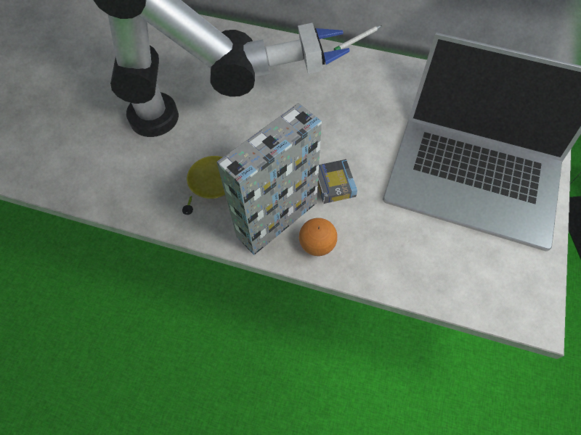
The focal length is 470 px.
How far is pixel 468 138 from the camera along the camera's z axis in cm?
108.3

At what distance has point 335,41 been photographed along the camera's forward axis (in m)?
1.28

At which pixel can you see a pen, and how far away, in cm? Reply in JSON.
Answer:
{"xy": [357, 38], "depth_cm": 95.4}

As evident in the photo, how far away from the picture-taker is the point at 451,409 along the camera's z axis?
148.3 centimetres

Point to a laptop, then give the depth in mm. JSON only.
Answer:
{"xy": [488, 140], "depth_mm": 1075}

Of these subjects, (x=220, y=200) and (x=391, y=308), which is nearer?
(x=391, y=308)

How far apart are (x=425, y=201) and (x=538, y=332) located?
1.083 ft

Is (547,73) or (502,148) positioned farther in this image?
(502,148)

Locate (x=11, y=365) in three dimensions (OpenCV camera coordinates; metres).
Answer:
(-0.929, 0.494, 1.569)

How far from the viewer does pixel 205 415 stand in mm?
1485

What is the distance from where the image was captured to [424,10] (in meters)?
1.13

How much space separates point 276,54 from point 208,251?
422mm

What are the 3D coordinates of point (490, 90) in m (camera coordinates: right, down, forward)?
(0.421, -0.268, 0.993)

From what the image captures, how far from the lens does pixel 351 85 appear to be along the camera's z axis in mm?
1182

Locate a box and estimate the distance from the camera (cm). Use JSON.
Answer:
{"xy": [335, 181], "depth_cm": 101.2}

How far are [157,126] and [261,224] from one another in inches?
15.40

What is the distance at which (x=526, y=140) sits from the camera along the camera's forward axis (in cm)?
104.3

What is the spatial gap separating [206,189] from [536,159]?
0.74 meters

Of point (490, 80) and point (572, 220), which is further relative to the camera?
point (572, 220)

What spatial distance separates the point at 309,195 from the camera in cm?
95.8
